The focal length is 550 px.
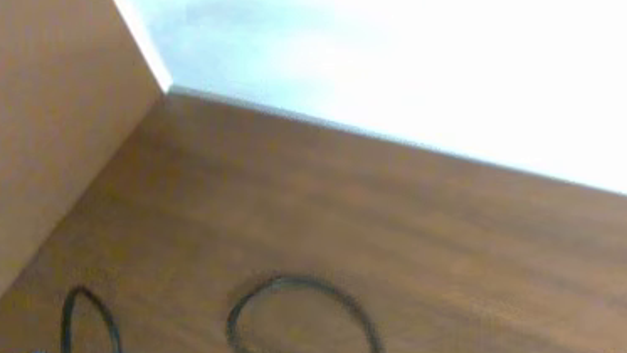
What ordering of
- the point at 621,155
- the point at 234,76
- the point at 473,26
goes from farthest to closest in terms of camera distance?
the point at 234,76 > the point at 621,155 > the point at 473,26

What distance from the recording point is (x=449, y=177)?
0.470 meters

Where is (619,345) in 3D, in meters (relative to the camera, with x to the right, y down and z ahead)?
(0.210, 0.116, 0.360)

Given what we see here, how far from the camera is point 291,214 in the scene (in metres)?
0.486

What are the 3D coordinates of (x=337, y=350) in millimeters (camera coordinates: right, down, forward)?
(18, 130, 404)

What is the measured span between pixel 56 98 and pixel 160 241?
16.2 cm

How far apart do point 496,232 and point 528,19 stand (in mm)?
164

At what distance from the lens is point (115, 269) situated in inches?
19.44

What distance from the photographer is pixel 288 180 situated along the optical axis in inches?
20.07

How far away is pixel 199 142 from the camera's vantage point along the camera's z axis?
56.4cm

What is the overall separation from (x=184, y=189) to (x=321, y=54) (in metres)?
0.183

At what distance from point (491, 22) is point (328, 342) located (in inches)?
10.34

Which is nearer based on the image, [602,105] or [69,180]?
[602,105]

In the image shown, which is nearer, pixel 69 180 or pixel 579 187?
pixel 579 187

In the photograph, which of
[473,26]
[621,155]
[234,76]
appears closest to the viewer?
[473,26]

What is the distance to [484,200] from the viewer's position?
0.449 meters

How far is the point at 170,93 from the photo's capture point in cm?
61.9

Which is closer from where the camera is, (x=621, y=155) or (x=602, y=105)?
(x=602, y=105)

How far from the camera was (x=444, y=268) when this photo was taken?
42.3 centimetres

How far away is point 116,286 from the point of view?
48.2 centimetres

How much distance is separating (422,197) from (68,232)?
33.8 centimetres

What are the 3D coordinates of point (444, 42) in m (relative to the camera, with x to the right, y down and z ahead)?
(0.102, -0.103, 0.423)

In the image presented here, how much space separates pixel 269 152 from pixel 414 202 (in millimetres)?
154
